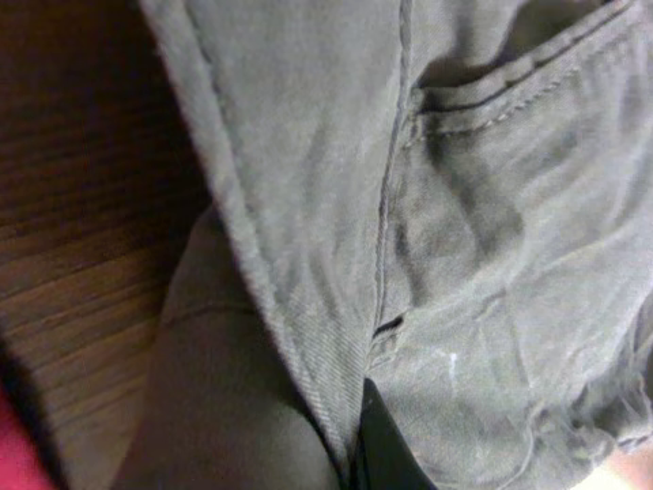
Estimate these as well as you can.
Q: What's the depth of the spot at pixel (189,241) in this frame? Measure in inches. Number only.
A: 4.4
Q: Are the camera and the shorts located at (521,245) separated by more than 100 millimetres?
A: Yes
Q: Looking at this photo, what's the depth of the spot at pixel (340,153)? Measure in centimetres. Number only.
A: 12.7
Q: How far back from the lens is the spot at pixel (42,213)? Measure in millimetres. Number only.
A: 98
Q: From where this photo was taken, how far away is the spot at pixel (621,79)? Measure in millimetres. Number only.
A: 213
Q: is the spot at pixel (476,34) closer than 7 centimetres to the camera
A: No
